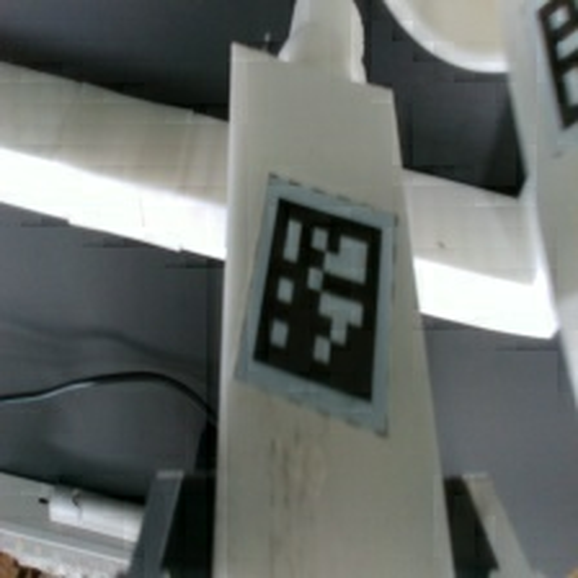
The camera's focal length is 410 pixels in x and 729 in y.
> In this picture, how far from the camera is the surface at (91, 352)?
It's about 299 mm away.
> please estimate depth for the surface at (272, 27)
166 mm.
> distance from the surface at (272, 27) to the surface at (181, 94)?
Just about 48 mm.
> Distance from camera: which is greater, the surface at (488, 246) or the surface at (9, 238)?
Probably the surface at (9, 238).
